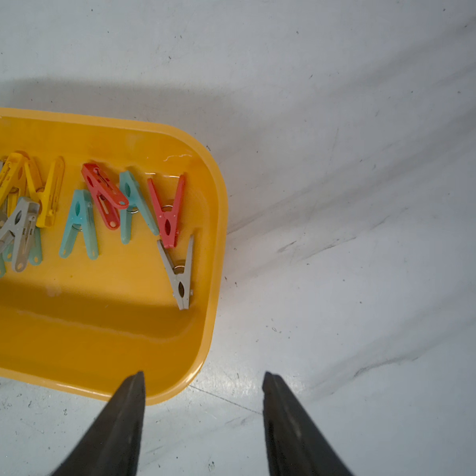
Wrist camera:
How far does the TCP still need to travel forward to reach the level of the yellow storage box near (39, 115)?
12.7 centimeters

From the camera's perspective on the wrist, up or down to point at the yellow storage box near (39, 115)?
up

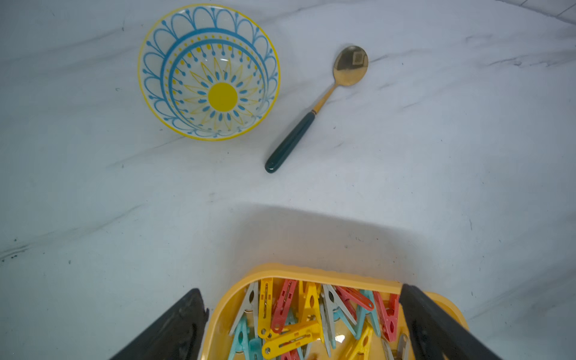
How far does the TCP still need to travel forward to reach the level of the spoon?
19.1 centimeters

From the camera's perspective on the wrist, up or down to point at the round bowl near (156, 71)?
up

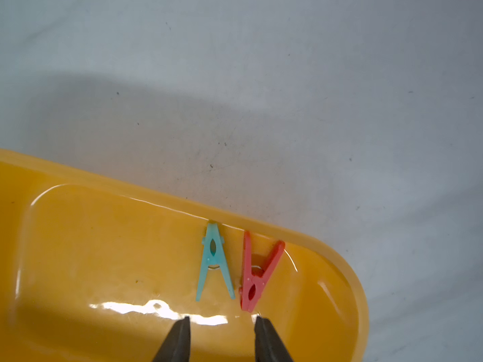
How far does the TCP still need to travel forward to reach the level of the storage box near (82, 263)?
7.2 centimeters

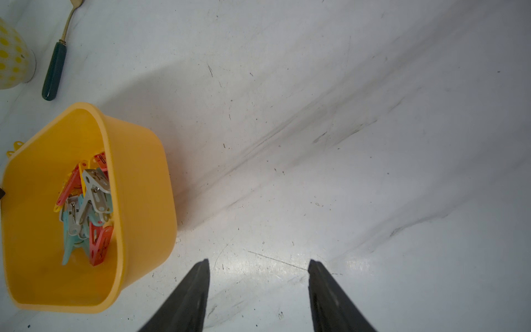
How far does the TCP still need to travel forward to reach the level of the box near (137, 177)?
7.8 centimeters

